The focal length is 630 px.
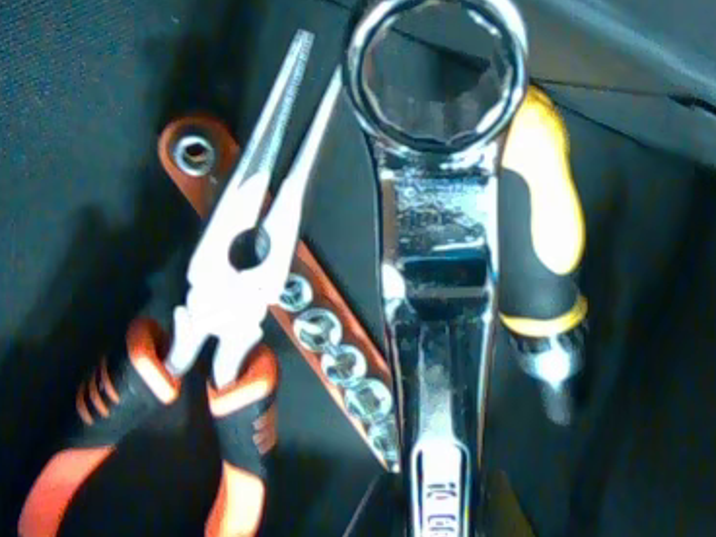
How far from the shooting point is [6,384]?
0.169 m

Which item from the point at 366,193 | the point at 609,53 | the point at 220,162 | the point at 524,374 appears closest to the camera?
the point at 609,53

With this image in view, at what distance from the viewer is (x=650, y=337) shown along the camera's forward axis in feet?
0.604

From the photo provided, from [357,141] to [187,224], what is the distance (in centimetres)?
4.7

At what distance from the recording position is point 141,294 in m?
0.167

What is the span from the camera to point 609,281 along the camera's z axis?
19.4 cm

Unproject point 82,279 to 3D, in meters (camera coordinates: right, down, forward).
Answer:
(-0.066, 0.003, 0.164)

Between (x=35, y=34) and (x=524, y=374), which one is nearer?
(x=35, y=34)

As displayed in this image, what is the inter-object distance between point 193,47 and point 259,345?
69 mm

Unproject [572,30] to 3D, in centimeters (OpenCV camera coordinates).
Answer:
(3.1, -3.5, 8.8)

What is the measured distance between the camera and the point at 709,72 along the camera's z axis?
0.293 ft

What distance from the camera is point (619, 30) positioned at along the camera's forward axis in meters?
0.084

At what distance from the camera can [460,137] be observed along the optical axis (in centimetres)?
6.1

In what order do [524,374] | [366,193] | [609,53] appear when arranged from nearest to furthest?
[609,53] < [366,193] < [524,374]

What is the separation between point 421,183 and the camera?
0.210ft

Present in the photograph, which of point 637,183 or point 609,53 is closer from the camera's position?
point 609,53

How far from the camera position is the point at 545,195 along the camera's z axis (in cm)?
14.8

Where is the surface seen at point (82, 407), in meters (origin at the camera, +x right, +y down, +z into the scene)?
(-0.061, 0.032, 0.151)

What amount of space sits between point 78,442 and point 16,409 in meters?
0.030

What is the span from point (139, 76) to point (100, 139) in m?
0.017

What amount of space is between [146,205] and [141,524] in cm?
9.3

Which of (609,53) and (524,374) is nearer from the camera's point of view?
(609,53)
